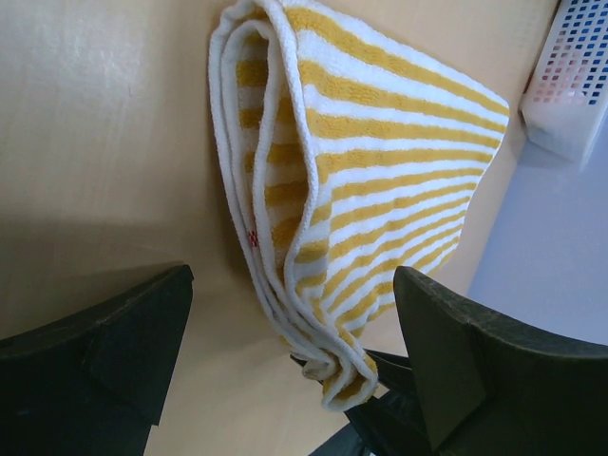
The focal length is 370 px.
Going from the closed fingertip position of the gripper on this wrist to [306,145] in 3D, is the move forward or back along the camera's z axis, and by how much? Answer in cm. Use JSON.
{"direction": "back", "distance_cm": 2.7}

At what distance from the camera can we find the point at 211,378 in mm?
186

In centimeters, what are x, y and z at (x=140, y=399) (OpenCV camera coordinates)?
(-4.8, 4.8, 10.6)

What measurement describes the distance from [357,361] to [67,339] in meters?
0.109

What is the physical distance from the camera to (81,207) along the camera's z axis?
110 mm

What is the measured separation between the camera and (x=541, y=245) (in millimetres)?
711

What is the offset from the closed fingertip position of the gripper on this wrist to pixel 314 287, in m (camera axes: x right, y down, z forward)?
(0.009, 0.005, 0.000)

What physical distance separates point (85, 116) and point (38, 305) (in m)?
0.057

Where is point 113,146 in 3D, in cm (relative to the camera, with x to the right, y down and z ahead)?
(-5.8, -2.6, 11.2)

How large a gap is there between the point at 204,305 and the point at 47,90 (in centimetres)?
10.1

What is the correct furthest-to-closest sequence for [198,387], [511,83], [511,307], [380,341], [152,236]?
[511,307], [511,83], [380,341], [198,387], [152,236]

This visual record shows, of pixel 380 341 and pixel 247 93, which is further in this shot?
pixel 380 341

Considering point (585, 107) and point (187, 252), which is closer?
point (187, 252)

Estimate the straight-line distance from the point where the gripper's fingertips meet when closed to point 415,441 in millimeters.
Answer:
87

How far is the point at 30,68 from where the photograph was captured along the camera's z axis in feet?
0.295

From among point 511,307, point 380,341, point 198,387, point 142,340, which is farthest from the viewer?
point 511,307

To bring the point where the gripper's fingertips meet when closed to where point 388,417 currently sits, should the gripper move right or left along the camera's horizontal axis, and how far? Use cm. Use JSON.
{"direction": "right", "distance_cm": 4.2}

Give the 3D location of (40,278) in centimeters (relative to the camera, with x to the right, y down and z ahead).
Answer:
(-7.8, 1.3, 10.7)

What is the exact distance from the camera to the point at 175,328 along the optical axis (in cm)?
13.4

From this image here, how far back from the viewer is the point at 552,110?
20.31 inches

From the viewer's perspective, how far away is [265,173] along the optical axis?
129 millimetres

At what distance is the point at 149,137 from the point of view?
119mm

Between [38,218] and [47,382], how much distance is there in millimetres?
53

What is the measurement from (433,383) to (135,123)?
119 mm

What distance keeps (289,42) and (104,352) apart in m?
0.100

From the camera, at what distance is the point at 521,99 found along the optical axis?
0.550 meters

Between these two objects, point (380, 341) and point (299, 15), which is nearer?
point (299, 15)
